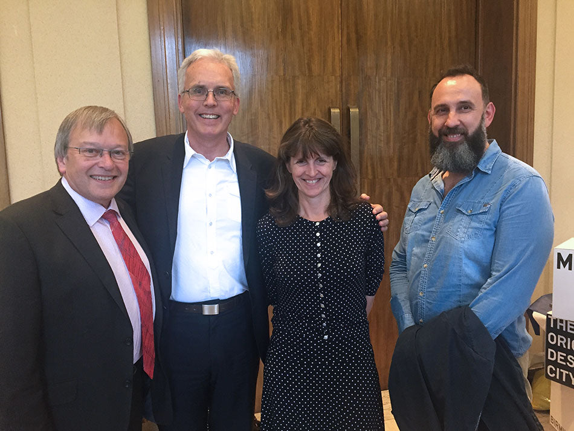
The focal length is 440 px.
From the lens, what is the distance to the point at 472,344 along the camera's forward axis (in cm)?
129

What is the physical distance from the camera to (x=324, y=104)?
265 cm

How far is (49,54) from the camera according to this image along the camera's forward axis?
2098mm

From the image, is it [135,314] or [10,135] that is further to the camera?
[10,135]

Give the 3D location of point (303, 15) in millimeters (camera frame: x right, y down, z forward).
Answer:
(96, -1154, 2549)

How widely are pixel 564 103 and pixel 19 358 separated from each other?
3.04 m

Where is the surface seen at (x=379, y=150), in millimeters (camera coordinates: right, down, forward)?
(580, -407, 2779)

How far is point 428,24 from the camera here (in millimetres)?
2746

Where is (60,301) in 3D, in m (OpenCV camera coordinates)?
(-0.61, 0.23, 1.18)

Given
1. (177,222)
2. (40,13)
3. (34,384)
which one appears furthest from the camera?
(40,13)

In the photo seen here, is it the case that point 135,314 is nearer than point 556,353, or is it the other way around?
point 135,314

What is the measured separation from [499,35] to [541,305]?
1596 millimetres

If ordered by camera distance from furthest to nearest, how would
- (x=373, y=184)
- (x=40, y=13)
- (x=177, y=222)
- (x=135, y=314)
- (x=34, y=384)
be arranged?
(x=373, y=184)
(x=40, y=13)
(x=177, y=222)
(x=135, y=314)
(x=34, y=384)

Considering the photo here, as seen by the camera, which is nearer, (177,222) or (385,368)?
(177,222)

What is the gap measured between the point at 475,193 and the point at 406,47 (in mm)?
1615

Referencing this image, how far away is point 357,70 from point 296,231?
1.51m

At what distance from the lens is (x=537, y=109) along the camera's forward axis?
106 inches

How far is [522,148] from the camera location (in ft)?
8.64

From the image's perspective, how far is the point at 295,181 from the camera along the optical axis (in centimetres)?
162

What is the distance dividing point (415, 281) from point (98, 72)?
5.81 feet

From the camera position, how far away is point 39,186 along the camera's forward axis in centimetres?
215

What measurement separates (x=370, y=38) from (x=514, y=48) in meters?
0.82

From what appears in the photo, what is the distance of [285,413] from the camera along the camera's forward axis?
1.51 m
